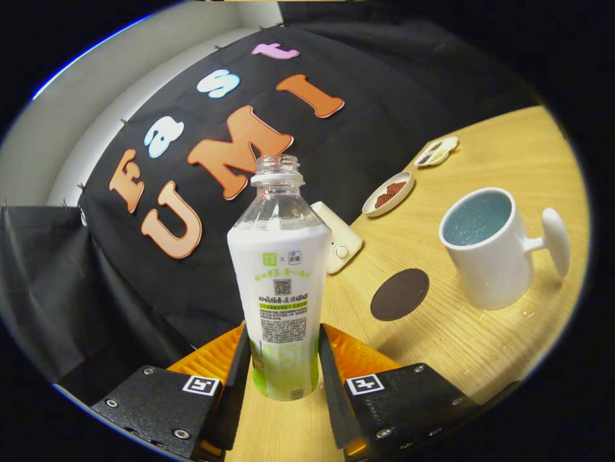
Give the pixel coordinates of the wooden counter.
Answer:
(466, 340)

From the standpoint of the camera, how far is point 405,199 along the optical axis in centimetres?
40.6

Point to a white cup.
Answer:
(488,247)

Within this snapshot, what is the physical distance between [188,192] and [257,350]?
783 mm

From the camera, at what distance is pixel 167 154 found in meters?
0.693

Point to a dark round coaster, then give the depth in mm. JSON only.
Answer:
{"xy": [399, 293], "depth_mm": 199}

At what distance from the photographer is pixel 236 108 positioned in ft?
2.208

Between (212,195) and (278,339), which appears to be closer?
(278,339)

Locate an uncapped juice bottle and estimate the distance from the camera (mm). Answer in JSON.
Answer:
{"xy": [280, 282], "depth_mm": 94}

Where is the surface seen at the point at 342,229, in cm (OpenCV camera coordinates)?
(6.7, -0.4, 39.6)

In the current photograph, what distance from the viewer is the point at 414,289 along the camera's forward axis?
0.610 feet

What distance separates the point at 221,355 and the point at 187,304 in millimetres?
868

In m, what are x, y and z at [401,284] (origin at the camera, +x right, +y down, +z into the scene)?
(0.104, 0.065, 0.207)

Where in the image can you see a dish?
(389, 193)

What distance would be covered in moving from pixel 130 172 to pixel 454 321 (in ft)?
3.916

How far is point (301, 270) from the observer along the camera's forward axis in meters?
0.096

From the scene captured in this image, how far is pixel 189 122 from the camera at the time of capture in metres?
0.679

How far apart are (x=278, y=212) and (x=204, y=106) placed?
0.939m

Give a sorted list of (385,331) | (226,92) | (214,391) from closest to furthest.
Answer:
(214,391) → (385,331) → (226,92)

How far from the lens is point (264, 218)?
0.097m

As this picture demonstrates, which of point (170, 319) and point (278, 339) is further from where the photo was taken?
point (170, 319)

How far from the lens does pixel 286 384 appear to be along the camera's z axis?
4.20 inches
